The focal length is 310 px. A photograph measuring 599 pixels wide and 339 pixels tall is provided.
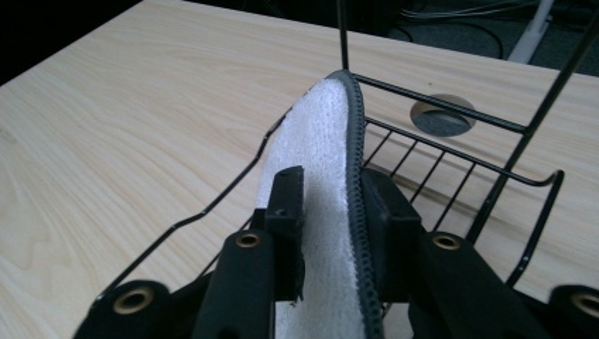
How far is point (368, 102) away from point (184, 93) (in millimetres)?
196

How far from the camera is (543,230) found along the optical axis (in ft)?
0.579

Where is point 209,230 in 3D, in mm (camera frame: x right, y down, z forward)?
(-64, 44, 221)

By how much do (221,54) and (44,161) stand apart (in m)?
0.218

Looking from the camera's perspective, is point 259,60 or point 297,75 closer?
point 297,75

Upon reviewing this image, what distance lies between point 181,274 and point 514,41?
149.6 centimetres

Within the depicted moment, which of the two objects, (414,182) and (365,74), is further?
(365,74)

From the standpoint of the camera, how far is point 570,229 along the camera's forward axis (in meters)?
0.174

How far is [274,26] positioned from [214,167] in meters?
0.220

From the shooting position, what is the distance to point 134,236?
232 millimetres

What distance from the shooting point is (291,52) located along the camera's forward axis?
33.8 centimetres

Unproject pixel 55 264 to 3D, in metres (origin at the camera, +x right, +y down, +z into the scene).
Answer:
(-0.184, 0.072, 0.231)

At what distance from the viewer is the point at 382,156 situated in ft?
0.758

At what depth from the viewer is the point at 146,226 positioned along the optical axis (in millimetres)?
235

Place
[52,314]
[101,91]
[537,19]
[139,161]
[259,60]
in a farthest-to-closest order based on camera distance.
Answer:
[537,19], [101,91], [259,60], [139,161], [52,314]

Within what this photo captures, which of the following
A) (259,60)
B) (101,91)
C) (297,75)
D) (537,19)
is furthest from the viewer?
(537,19)

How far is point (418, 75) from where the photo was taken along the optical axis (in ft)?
0.907

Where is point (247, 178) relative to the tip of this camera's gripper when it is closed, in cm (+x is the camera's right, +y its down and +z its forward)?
(-4.9, -0.2, 13.1)

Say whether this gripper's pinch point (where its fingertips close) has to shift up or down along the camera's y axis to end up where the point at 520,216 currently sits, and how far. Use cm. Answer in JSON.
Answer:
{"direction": "down", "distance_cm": 2.0}

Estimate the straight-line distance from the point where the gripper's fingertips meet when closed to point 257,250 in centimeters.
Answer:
5.0

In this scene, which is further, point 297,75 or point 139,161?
point 297,75

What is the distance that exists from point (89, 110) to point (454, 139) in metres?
0.378

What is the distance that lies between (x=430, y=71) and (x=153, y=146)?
0.266m

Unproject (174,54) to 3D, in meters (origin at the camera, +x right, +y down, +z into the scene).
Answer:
(-0.157, -0.148, 0.388)

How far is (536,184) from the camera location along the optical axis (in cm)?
16.6

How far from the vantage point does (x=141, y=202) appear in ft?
0.821

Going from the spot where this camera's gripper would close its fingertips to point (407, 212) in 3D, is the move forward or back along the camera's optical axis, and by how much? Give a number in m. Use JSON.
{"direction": "back", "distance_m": 0.039}
